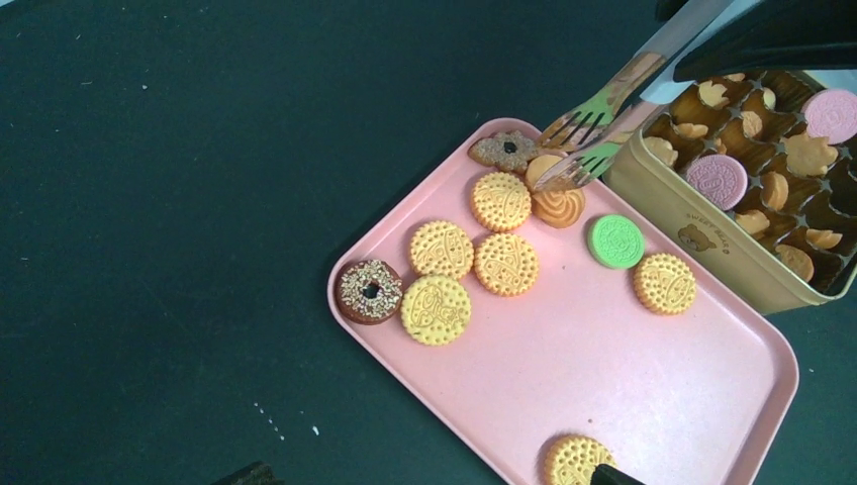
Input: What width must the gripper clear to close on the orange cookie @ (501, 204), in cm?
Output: 4.7
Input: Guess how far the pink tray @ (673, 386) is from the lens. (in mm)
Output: 316
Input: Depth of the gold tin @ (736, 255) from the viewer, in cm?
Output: 32.0
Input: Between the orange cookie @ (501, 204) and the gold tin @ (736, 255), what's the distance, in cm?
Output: 17.5
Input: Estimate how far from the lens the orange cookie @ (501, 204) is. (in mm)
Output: 332
